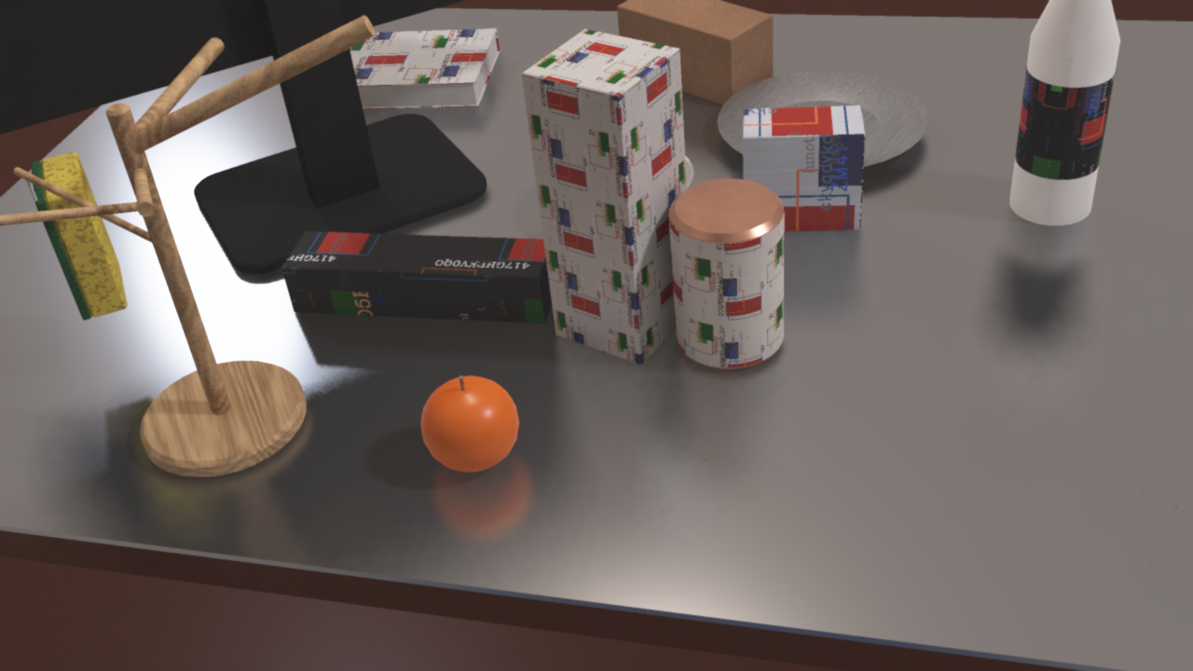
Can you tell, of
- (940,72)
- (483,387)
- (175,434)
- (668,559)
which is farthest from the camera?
(940,72)

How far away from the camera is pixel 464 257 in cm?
93.4

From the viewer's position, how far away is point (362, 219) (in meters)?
1.049

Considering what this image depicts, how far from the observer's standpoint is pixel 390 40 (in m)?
1.284

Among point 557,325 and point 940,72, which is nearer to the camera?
point 557,325

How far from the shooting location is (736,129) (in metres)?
1.110

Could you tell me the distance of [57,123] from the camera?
10.271 feet

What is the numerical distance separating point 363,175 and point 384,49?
24.5cm

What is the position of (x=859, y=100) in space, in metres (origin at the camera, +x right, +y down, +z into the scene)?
(0.233, -0.208, 1.142)

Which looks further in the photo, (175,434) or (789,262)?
(789,262)

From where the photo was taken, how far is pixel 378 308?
95.2 centimetres

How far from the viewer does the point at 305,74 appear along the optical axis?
1.003 m

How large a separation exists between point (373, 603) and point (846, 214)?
18.22 inches

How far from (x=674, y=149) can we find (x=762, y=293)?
10.9 cm

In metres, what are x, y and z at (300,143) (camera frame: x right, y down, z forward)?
(-0.237, -0.154, 1.034)

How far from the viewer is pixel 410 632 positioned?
5.858ft

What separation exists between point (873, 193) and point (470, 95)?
39.6 centimetres
